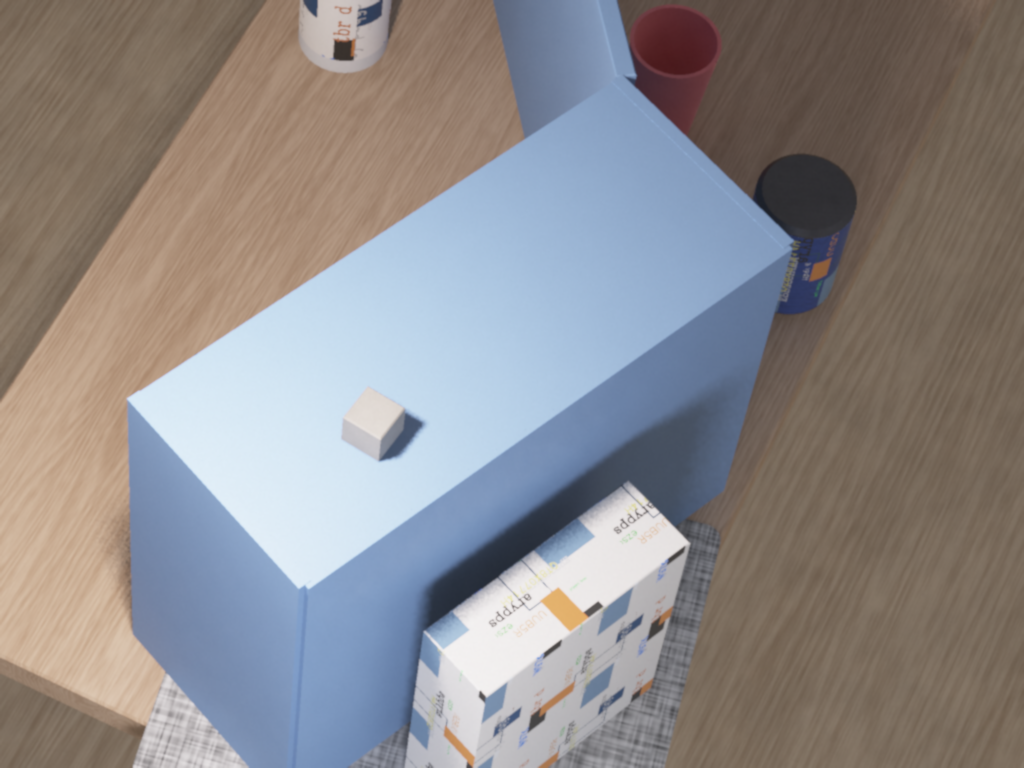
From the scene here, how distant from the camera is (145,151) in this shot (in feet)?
11.90

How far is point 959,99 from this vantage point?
12.341 ft

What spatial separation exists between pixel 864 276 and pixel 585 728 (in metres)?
1.45

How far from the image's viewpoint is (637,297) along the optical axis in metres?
2.09

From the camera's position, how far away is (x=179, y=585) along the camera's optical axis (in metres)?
2.14

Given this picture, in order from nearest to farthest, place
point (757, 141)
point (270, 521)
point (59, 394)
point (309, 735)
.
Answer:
point (270, 521) → point (309, 735) → point (59, 394) → point (757, 141)

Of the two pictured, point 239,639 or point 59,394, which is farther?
point 59,394

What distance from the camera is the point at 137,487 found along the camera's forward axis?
6.894ft

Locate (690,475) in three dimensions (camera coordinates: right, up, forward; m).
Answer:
(0.124, -0.064, 2.310)

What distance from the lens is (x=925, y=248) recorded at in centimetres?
365.0

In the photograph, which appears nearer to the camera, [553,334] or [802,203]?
[553,334]

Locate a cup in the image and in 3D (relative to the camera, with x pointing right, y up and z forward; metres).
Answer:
(674,59), at (0.124, 0.247, 2.527)

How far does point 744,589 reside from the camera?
3.41 meters

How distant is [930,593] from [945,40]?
0.94m

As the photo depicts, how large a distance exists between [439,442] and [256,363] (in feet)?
0.41

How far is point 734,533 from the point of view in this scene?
135.43 inches

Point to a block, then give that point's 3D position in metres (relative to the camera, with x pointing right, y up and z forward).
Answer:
(373, 423), at (-0.083, -0.024, 1.997)

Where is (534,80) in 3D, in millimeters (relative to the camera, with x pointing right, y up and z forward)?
(17, 225, 2467)

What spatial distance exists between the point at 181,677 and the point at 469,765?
230 mm
